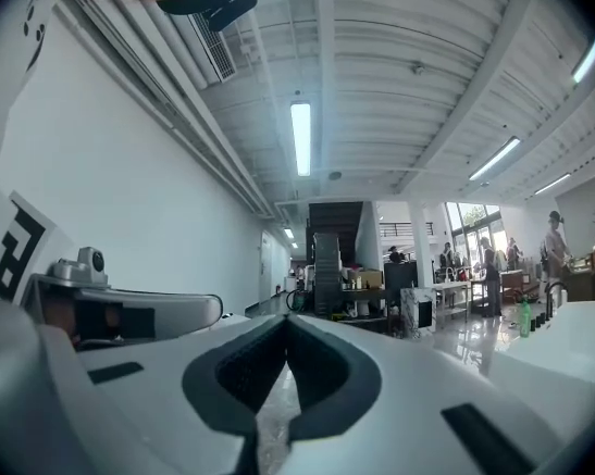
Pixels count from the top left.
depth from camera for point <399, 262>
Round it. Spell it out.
Three hundred ten centimetres
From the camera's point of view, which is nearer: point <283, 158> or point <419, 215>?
Point <283, 158>
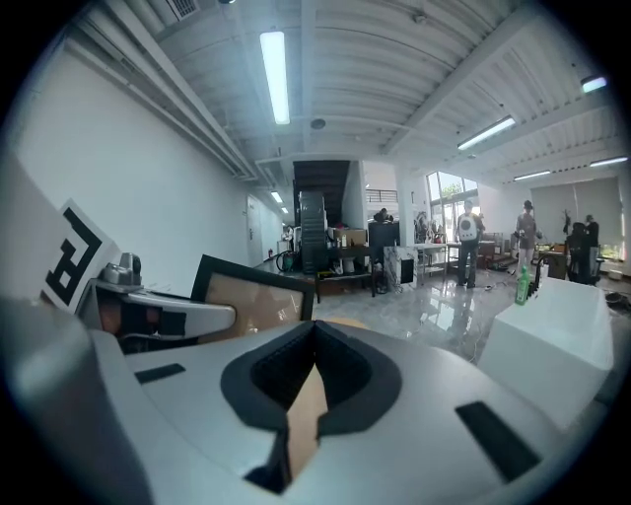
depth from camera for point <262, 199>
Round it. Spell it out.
Four hundred fifty-four centimetres
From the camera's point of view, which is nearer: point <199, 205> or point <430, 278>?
Point <199, 205>
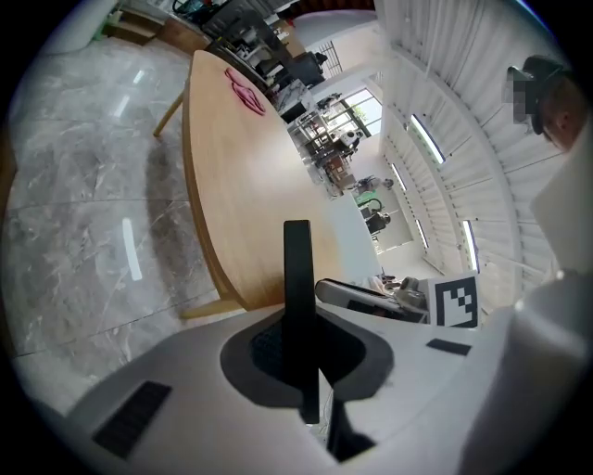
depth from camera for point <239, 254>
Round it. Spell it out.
Fifteen centimetres
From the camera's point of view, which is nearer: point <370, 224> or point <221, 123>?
Point <221, 123>
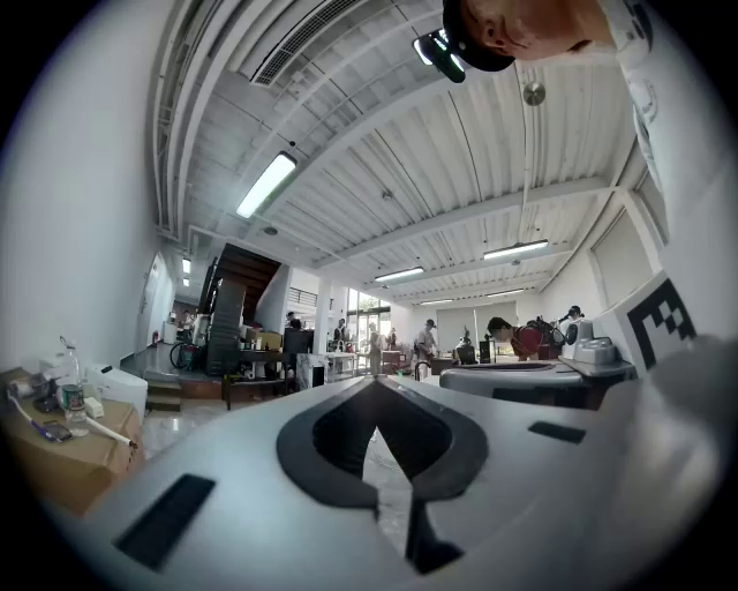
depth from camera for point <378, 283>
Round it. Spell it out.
Four hundred eighty centimetres
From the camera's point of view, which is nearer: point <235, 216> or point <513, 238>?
Point <235, 216>
